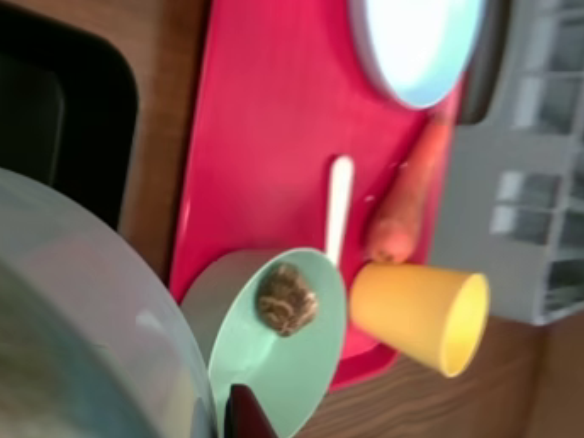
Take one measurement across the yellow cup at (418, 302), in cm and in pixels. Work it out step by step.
Real span ≈ 6.3 cm
Endpoints: (411, 355), (424, 268)
Apparent span = √((424 − 411)² + (355 − 268)²) = 88 px
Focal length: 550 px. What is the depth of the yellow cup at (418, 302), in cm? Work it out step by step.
Depth = focal length × real span ÷ apparent span = 550 × 6.3 ÷ 88 = 39.4 cm
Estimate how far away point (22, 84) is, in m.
0.222
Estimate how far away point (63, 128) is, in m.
0.236
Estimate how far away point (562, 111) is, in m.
0.460
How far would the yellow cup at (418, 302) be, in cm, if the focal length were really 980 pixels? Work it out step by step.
Depth = focal length × real span ÷ apparent span = 980 × 6.3 ÷ 88 = 70.2 cm
